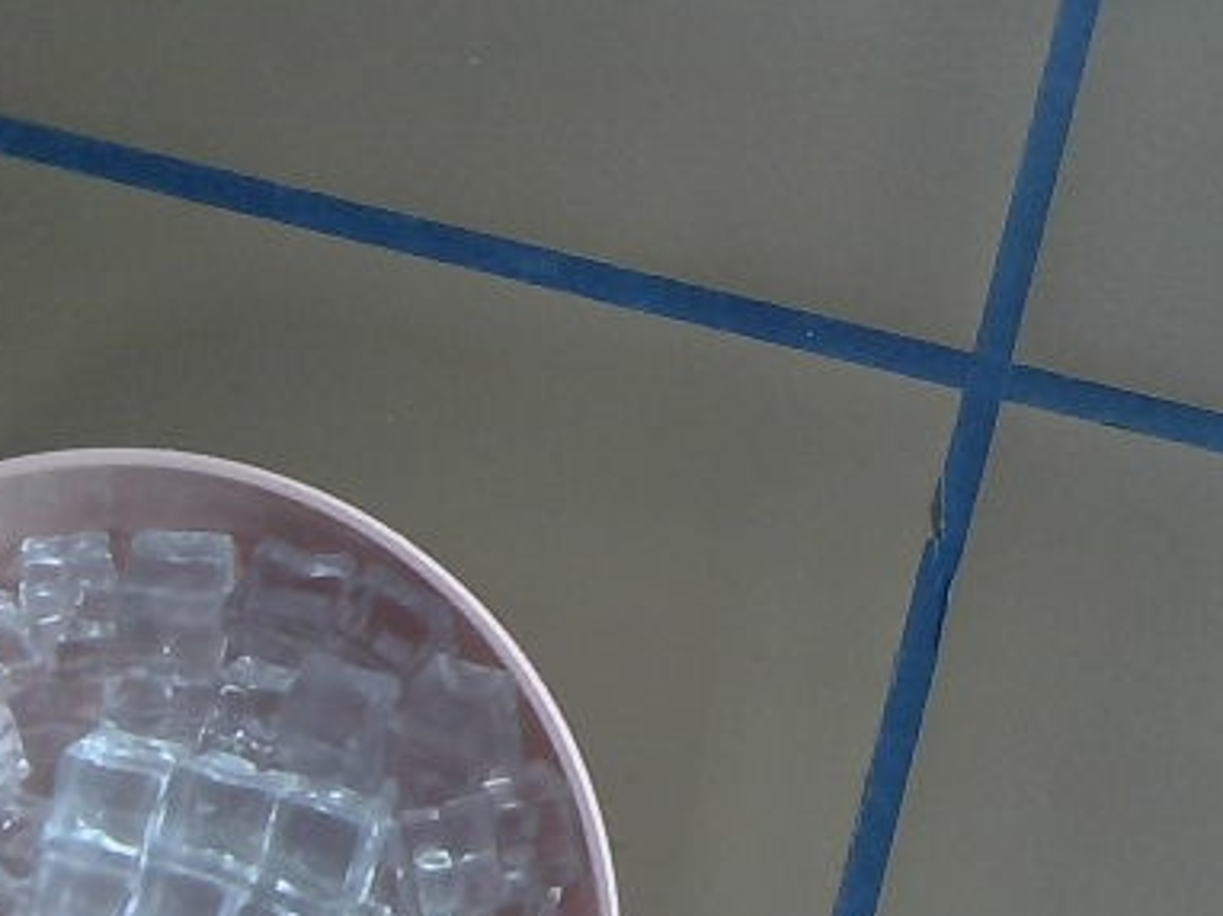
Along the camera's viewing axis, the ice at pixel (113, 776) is 326mm out.
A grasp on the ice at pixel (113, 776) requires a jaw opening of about 23mm.
